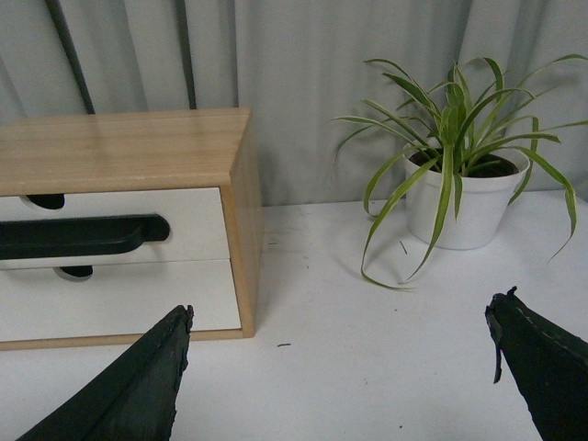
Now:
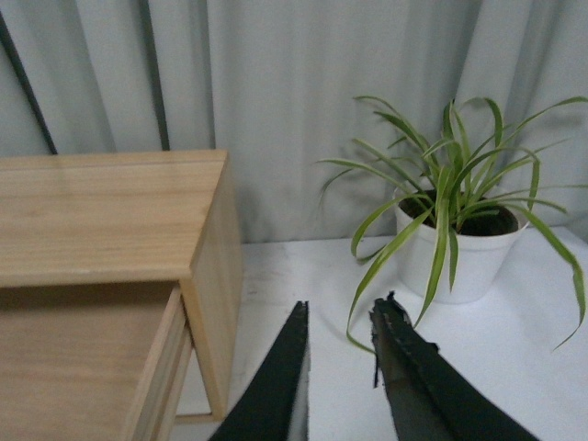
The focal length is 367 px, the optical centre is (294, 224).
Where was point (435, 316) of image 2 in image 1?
[441, 260]
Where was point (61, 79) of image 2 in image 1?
[102, 46]
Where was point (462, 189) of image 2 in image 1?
[466, 145]
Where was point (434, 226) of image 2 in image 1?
[439, 171]
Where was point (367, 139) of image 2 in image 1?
[378, 101]
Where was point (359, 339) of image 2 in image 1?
[373, 277]
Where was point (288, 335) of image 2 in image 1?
on the gripper
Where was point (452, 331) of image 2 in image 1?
[458, 270]
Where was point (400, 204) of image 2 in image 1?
[408, 158]
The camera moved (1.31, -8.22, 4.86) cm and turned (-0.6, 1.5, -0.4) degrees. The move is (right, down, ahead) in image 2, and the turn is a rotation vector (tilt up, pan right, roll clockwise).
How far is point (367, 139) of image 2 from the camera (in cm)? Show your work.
In image 1: (378, 101)
Lens distortion: small
Without the rotation = (378, 101) rotated by (0.6, -1.5, 0.4) degrees = (369, 98)
Parallax in y = 98 − 139 = -41 px
Pixels from centre = 98 − 224 = -126 px
Depth = (focal length × move down − pixels from centre × move ahead) ÷ parallax = (367 × (-8.22) − (-126) × 4.86) ÷ (-41) = (-3016.74 − (-612.36)) ÷ (-41) = -2404.38 ÷ (-41) = 58.6 cm
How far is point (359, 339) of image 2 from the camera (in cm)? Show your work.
In image 1: (373, 277)
Lens distortion: small
Without the rotation = (373, 277) rotated by (0.6, -1.5, 0.4) degrees = (363, 273)
Parallax in y = 273 − 339 = -66 px
Pixels from centre = 273 − 224 = 49 px
Depth = (focal length × move down − pixels from centre × move ahead) ÷ parallax = (367 × (-8.22) − 49 × 4.86) ÷ (-66) = (-3016.74 − 238.14) ÷ (-66) = -3254.88 ÷ (-66) = 49.3 cm
